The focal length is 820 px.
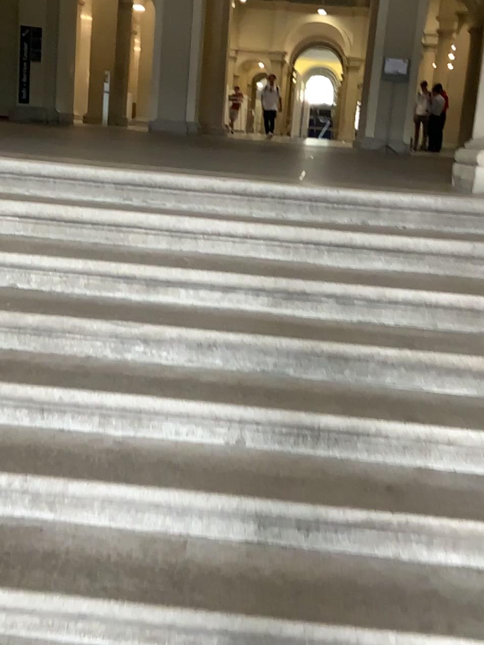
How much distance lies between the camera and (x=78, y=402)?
258 cm

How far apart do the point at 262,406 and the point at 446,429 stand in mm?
581

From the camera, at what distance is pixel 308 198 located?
11.5ft

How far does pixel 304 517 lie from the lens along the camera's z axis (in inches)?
89.3

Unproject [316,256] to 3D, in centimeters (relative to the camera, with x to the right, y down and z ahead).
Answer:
(29, -26, 322)

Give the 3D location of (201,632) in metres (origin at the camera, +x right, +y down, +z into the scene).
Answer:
(-0.09, 0.72, 2.00)

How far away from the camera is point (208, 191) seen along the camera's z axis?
3.46 metres

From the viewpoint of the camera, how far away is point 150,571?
2.12 metres

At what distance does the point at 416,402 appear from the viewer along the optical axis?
2.68 meters

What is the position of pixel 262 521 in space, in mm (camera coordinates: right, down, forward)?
(56, 535, 2275)

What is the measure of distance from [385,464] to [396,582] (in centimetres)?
40

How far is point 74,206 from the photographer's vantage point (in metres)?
3.41

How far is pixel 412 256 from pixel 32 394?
1.55 m

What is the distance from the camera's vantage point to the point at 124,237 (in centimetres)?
328

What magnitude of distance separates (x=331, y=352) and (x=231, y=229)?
30.3 inches

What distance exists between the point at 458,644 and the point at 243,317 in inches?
53.7

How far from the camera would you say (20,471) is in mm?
2333
